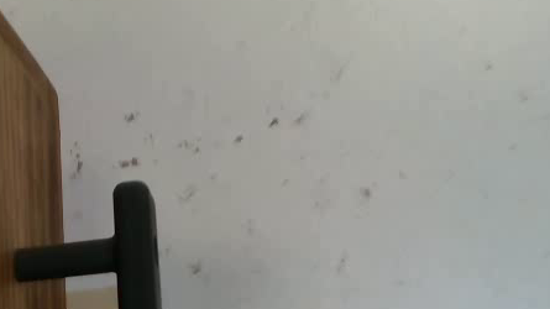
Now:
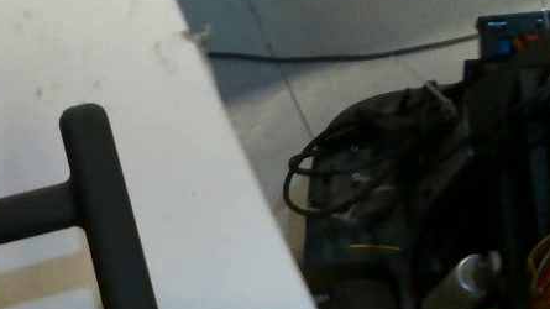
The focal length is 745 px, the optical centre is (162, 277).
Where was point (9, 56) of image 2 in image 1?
out of view
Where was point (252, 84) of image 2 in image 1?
out of view
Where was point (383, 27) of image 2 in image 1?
out of view
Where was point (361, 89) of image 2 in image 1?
out of view
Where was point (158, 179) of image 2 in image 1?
out of view
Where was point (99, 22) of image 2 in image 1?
out of view
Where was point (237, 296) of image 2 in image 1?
out of view
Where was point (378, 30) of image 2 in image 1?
out of view
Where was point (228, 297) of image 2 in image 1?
out of view
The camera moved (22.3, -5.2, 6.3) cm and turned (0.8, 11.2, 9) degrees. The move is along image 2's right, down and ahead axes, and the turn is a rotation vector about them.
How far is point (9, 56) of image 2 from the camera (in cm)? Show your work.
In image 1: out of view, so can't triangulate
Depth by eye ≈ 30.2 cm
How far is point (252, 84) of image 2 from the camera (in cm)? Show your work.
In image 1: out of view, so can't triangulate
Depth by eye ≈ 109.2 cm
